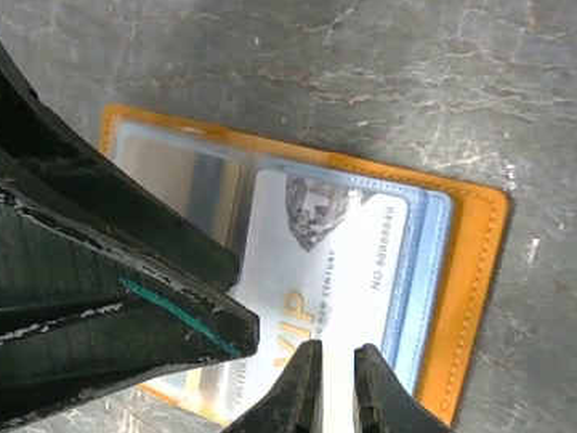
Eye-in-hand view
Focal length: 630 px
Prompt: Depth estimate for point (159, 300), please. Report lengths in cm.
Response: 16.5cm

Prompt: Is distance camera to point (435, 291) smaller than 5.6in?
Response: nope

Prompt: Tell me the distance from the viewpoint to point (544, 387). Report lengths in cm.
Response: 17.0cm

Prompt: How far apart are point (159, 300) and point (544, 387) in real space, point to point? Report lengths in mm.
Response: 110mm

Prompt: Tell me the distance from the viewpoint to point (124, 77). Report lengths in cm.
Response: 25.6cm

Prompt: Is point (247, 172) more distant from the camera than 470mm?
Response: nope

